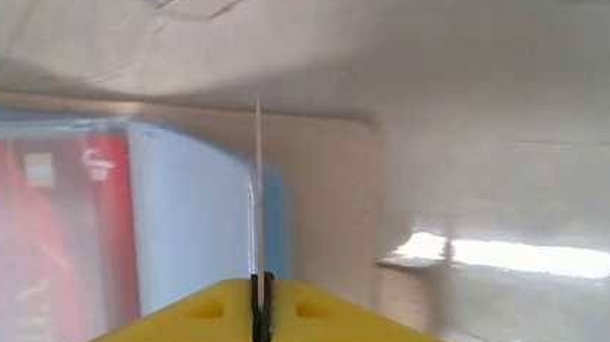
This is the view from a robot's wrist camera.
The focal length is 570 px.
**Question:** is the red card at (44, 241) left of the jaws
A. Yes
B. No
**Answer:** A. Yes

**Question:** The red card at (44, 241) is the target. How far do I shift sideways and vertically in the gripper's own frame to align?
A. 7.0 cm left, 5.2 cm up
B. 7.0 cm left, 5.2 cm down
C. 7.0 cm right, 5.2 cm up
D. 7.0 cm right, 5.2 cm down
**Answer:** B. 7.0 cm left, 5.2 cm down

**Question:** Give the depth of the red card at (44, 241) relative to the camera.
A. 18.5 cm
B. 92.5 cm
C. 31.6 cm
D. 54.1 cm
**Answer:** A. 18.5 cm

